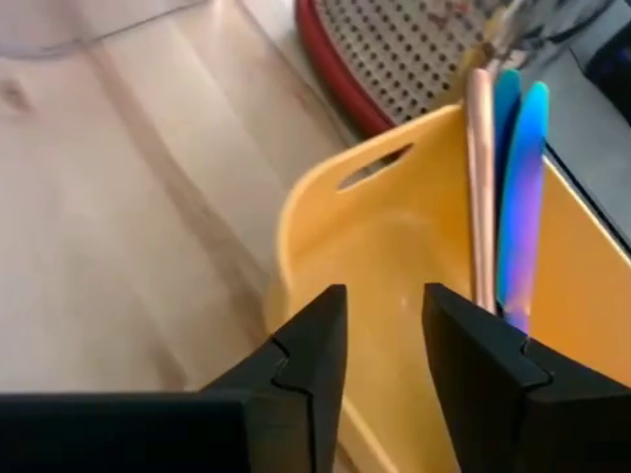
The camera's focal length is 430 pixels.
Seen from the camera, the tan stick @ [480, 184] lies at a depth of 180 millimetres.
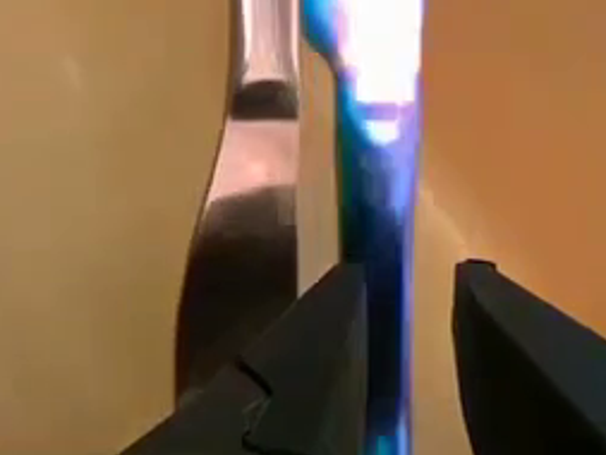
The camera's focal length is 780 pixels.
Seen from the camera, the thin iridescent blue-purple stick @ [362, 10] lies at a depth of 104 millimetres.
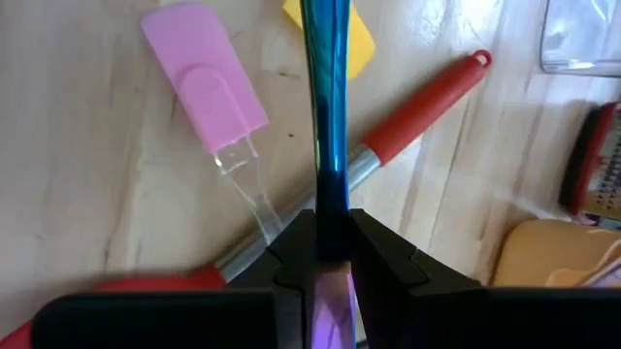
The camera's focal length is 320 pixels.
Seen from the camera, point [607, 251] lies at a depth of 278 millimetres.
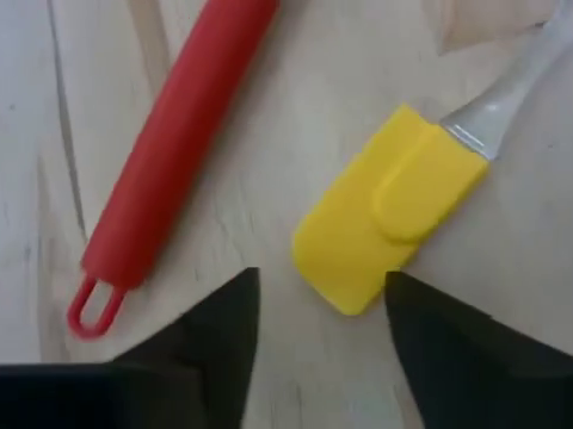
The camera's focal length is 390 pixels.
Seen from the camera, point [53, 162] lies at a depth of 145 millimetres.
